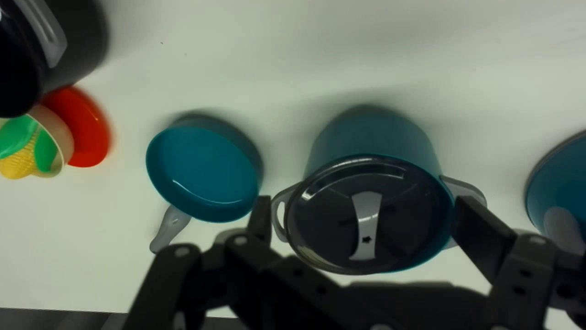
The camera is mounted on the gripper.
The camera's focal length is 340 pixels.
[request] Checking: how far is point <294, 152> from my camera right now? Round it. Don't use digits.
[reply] Twelve inches.
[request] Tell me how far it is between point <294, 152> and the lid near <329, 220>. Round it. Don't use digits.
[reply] Four inches.
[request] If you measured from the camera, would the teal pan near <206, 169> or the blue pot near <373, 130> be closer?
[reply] The blue pot.
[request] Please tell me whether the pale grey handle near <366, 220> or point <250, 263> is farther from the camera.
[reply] The pale grey handle near <366, 220>.
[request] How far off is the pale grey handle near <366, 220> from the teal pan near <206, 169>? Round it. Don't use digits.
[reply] Seven inches.
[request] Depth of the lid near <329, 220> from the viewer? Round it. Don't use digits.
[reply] Nine inches.
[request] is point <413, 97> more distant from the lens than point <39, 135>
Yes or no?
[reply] No.
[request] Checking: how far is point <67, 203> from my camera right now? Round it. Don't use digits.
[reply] Seventeen inches.
